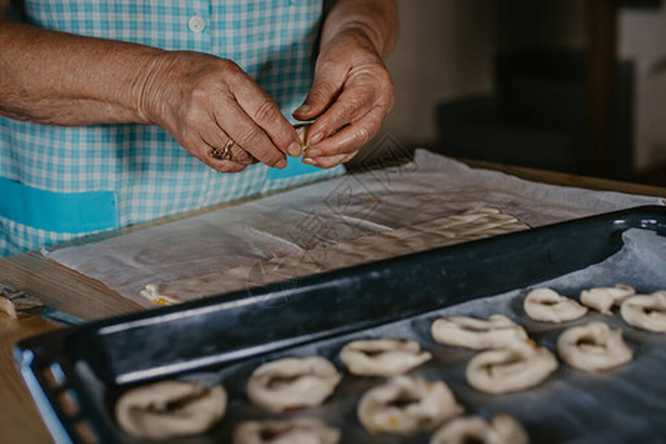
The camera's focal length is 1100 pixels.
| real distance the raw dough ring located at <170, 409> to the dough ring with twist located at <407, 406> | 157 millimetres. |
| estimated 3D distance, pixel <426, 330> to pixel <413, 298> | 26 millimetres. |
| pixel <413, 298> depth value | 808 millimetres. |
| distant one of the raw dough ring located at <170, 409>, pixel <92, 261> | Pixel <92, 261>. |
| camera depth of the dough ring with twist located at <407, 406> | 719 millimetres. |
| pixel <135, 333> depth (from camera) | 742 millimetres. |
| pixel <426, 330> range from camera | 807 millimetres. |
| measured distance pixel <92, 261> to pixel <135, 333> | 247 millimetres. |
